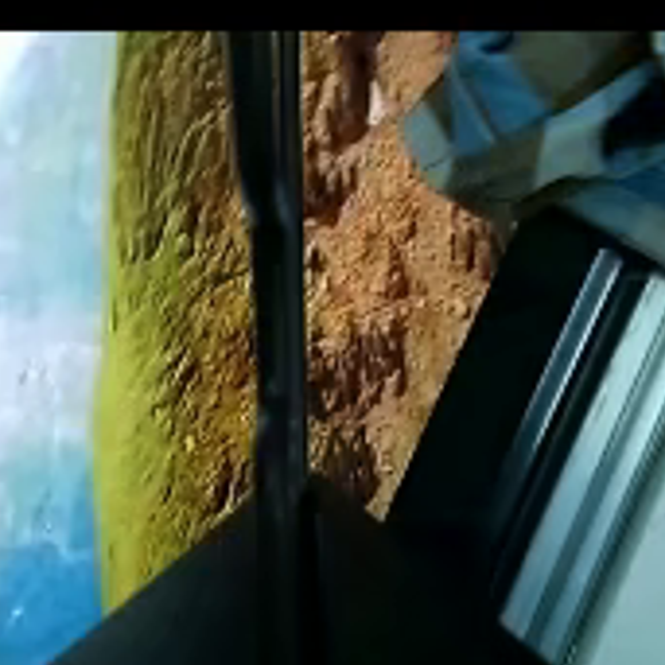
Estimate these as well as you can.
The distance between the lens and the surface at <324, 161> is 0.412 metres.
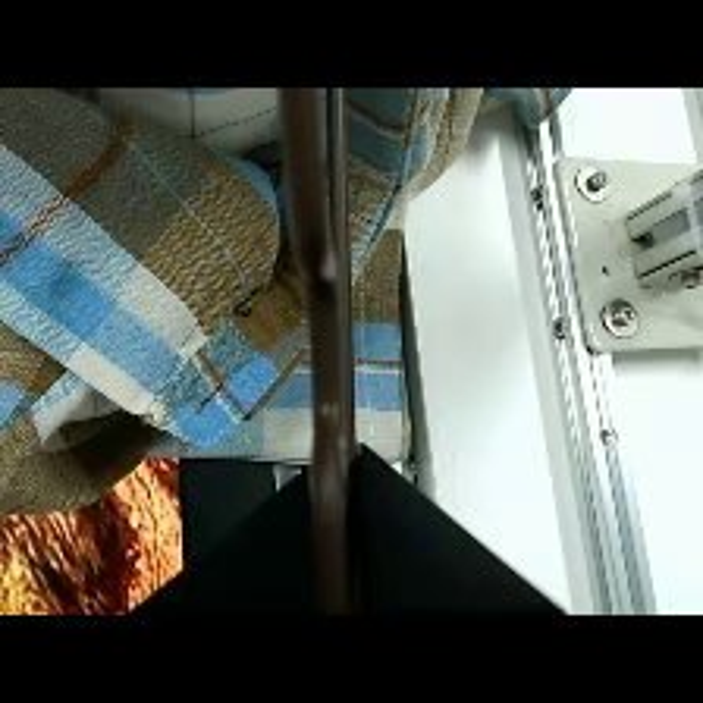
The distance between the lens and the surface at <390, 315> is 0.335 metres.
